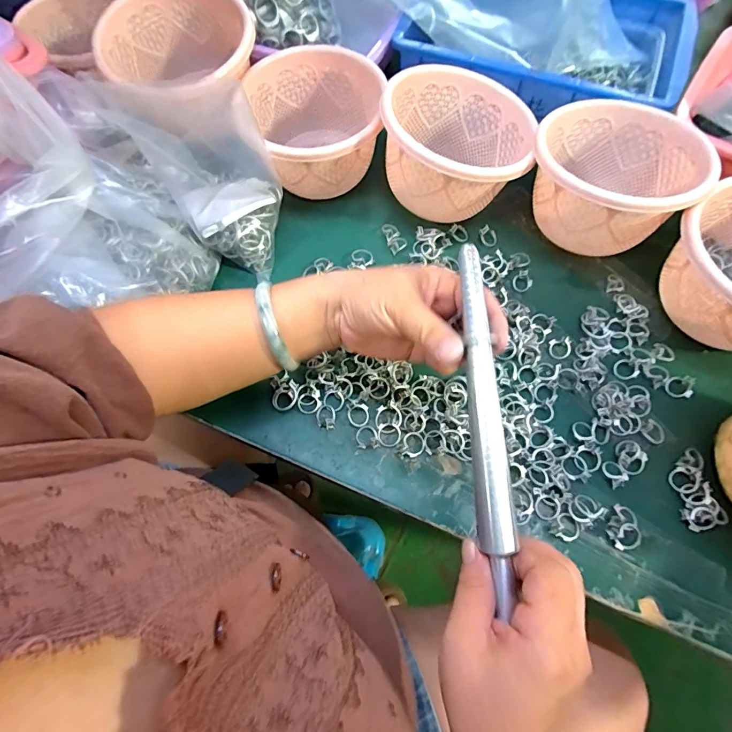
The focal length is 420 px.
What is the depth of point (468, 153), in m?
0.373
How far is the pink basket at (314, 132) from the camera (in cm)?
43.2
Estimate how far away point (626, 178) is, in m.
0.357
